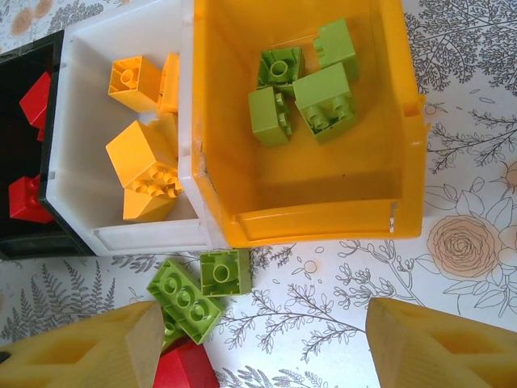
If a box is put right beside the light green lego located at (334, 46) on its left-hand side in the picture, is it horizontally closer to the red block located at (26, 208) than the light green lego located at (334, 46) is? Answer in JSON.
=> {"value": "yes"}
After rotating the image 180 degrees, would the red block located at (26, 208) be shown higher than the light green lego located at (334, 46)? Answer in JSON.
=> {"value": "yes"}
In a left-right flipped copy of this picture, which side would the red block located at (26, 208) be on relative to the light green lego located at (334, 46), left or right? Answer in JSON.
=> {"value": "right"}
